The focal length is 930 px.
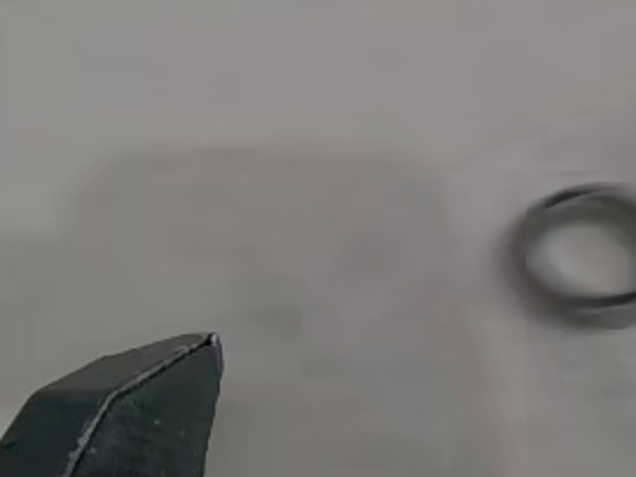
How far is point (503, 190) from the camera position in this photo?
114mm

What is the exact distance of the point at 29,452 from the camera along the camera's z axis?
72 millimetres

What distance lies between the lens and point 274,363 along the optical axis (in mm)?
108

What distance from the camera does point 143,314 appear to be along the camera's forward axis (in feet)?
0.373

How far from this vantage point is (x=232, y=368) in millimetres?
109

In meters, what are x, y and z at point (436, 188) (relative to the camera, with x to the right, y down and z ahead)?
(0.015, -0.006, 0.116)

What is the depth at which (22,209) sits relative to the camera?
0.407 feet

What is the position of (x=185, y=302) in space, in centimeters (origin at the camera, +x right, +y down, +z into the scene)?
(-1.5, 0.8, 11.4)

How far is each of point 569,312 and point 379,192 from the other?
0.029 m

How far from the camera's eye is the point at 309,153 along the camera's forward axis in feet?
0.402

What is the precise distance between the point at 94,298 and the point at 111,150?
2.2 cm

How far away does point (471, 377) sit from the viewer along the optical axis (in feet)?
0.339

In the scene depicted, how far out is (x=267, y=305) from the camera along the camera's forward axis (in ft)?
0.368

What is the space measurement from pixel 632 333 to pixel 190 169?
0.060 m

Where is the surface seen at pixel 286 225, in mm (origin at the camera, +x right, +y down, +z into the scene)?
(-4, -1, 117)

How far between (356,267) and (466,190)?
0.017 m

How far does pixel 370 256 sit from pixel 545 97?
3.3 centimetres

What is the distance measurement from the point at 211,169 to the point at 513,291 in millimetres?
43
